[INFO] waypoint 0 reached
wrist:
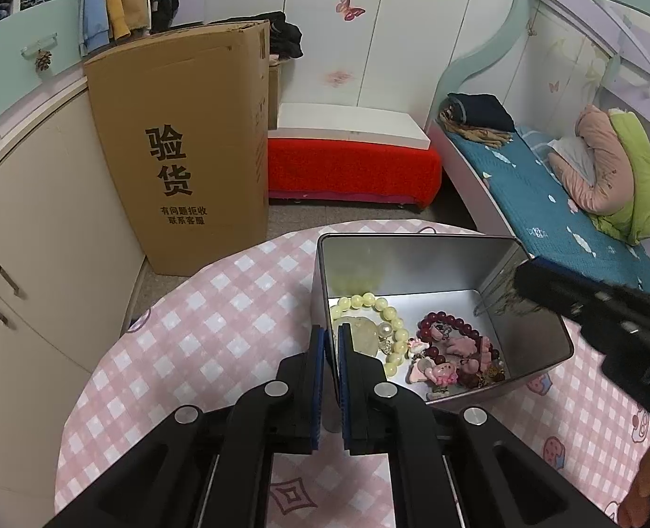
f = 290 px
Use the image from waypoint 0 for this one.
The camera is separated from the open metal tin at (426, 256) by 180 millimetres.
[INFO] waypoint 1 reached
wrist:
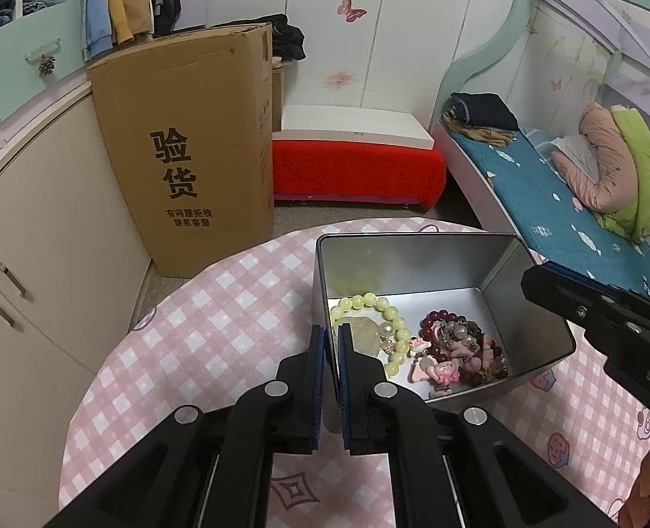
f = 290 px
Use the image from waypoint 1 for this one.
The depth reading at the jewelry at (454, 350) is 182 millimetres.
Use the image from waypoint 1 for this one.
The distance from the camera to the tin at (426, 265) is 191 millimetres.
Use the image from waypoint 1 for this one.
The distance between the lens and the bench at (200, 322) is 191 millimetres.
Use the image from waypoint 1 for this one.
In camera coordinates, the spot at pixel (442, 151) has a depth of 1250 millimetres.
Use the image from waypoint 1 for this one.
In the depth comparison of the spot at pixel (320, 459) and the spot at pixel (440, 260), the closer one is the spot at pixel (320, 459).
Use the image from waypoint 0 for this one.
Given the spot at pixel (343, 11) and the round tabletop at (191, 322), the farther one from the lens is the spot at pixel (343, 11).
